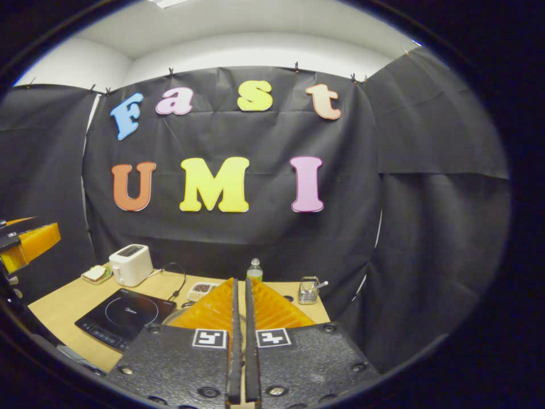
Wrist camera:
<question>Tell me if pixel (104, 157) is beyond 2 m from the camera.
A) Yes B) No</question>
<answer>B</answer>
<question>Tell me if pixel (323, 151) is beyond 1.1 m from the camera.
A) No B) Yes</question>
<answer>A</answer>
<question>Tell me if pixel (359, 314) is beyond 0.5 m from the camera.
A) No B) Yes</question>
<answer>B</answer>
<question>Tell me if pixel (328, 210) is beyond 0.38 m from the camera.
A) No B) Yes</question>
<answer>B</answer>
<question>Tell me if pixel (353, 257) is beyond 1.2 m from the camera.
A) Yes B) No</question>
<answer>B</answer>
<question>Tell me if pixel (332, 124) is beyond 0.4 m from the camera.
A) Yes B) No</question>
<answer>A</answer>
